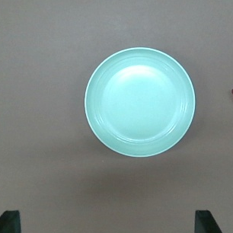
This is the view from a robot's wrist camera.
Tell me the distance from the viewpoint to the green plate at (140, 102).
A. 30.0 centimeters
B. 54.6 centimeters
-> B.
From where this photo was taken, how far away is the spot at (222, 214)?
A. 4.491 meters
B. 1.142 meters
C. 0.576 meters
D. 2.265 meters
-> C.
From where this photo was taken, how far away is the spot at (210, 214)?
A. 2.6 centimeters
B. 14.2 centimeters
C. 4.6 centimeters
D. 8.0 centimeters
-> B.
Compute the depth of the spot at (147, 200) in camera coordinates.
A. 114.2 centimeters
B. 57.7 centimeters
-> B.
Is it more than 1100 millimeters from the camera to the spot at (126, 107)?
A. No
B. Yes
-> A.
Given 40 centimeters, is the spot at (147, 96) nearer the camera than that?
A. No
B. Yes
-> A.
